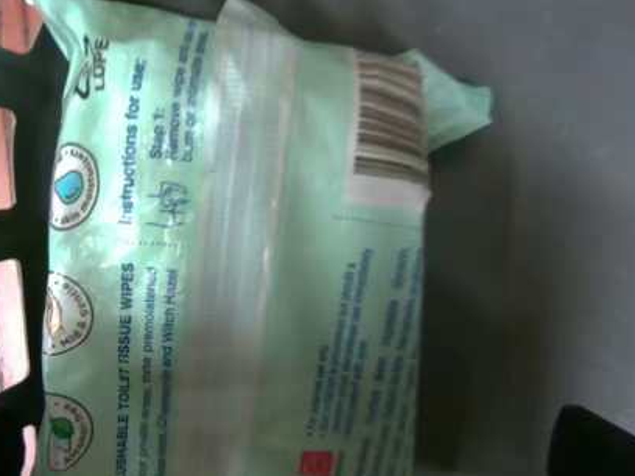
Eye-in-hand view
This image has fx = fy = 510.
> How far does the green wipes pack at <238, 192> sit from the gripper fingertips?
The green wipes pack at <238, 192> is 4.9 cm away.
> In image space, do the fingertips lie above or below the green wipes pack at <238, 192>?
In the photo, the fingertips are below the green wipes pack at <238, 192>.
